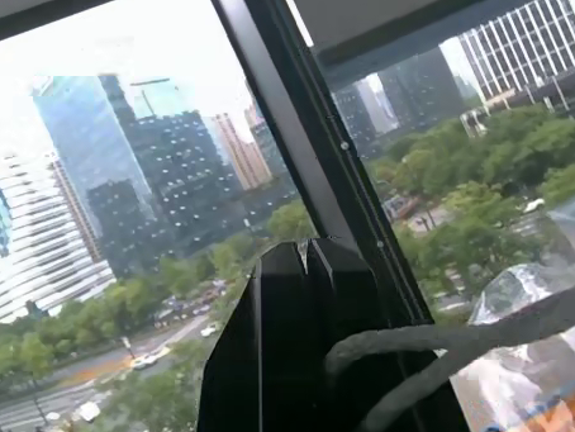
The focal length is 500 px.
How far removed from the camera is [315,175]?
796 mm

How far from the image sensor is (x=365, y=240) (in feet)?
2.584

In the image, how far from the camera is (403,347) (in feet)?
0.213

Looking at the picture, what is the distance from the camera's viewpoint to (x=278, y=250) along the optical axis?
0.086 m

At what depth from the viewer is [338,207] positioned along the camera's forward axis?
78.2 centimetres

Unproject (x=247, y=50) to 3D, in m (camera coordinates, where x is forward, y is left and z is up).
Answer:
(0.786, 0.062, 0.258)

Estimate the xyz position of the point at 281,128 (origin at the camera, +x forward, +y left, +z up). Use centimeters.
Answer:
(82.2, 0.9, 14.0)

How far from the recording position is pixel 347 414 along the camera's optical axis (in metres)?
0.062

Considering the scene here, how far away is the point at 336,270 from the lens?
7.7 cm

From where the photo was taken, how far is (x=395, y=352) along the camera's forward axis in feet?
0.212

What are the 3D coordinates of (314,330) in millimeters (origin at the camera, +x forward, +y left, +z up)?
(70, -4, -16)

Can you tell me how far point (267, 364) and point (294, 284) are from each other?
1.6 centimetres

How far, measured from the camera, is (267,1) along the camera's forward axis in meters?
0.706
